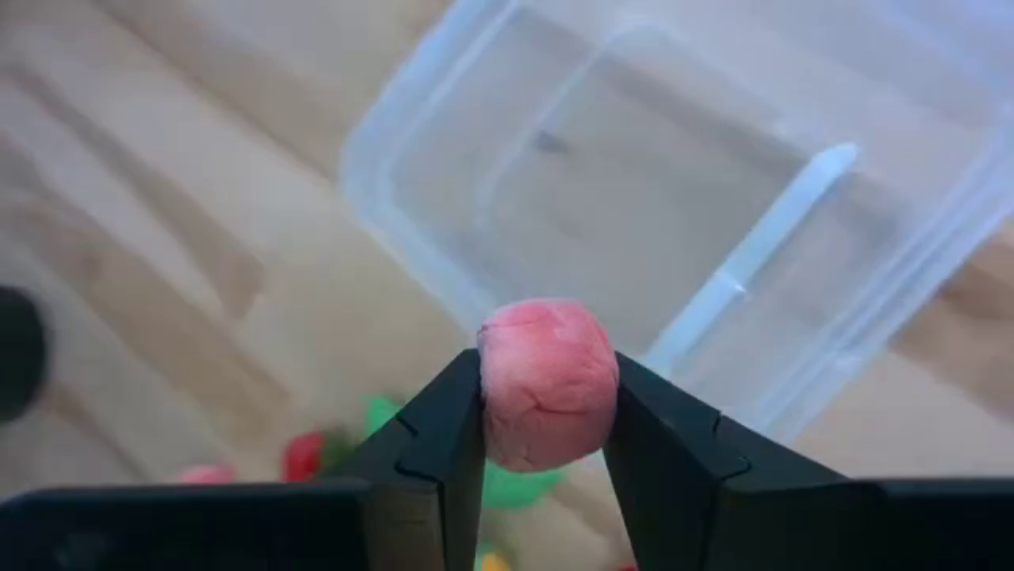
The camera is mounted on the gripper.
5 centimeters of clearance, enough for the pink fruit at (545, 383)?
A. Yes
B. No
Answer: A
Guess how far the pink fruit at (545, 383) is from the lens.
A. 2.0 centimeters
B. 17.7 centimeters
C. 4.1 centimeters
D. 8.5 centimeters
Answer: D
